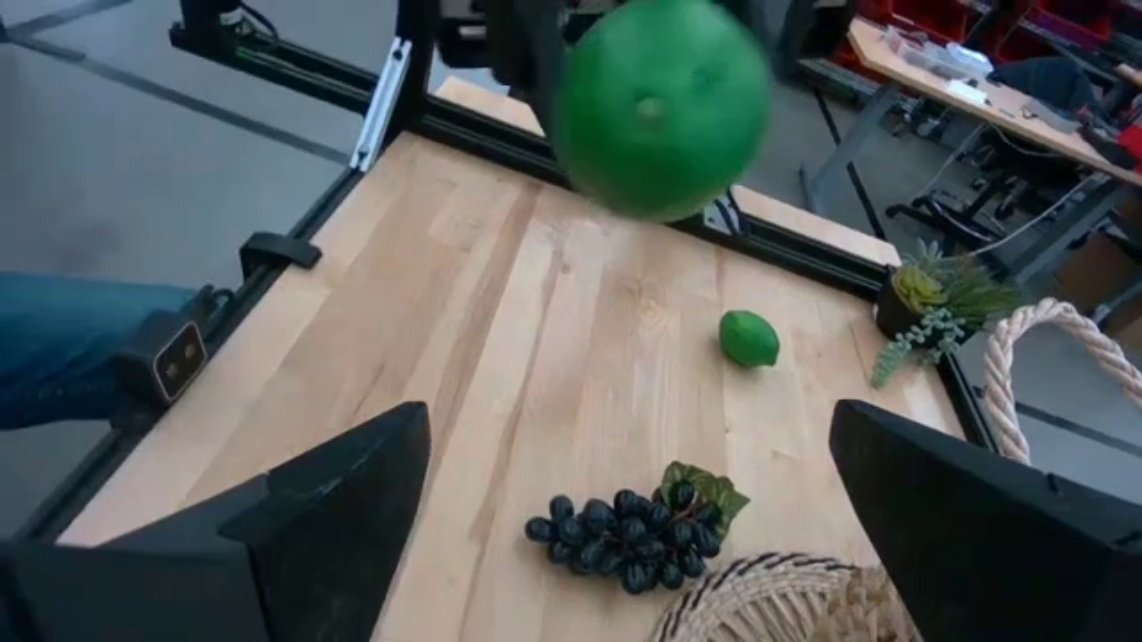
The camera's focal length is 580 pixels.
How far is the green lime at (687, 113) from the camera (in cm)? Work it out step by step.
Actual span ~ 5.9 cm
Endpoints: (562, 83), (762, 131)
Span in the image = sqrt((762 - 562)**2 + (131 - 83)**2) = 206 px
Depth = focal length * actual span / span in the image = 580 * 5.9 / 206 = 16.6 cm
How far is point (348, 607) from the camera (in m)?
0.08
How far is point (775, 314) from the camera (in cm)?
67.1
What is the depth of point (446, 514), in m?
0.39
